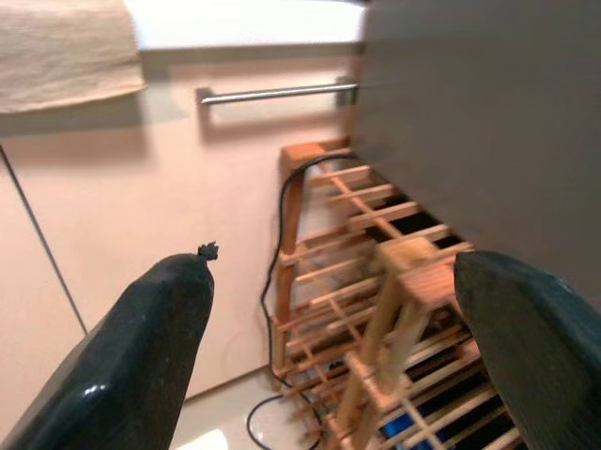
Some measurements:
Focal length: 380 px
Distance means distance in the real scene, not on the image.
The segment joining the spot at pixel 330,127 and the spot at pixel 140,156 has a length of 23.4 cm.
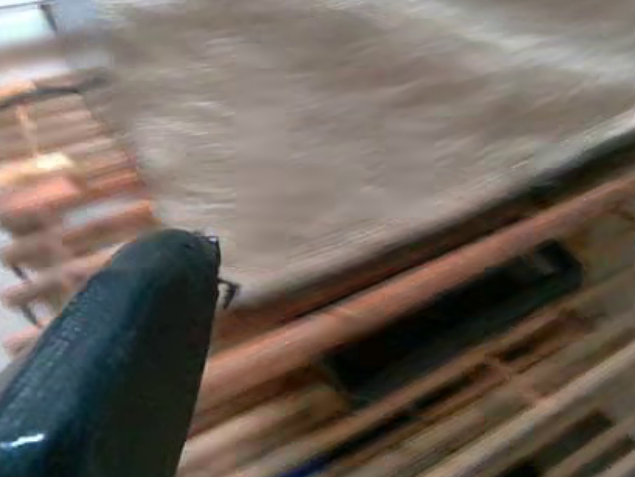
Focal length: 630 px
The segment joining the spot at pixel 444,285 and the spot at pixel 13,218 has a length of 31.1 cm.
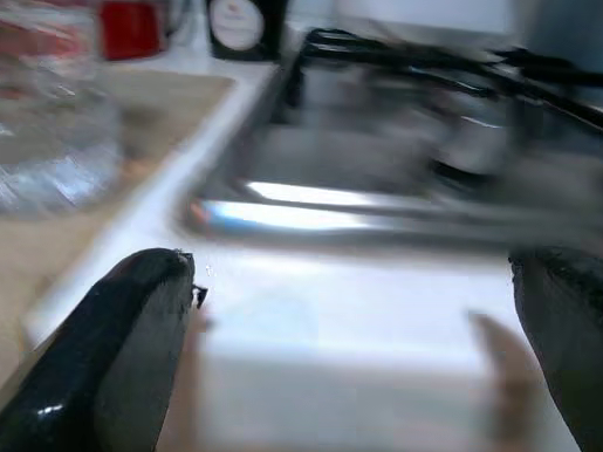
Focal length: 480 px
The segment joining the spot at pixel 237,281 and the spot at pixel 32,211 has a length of 8.4 cm.
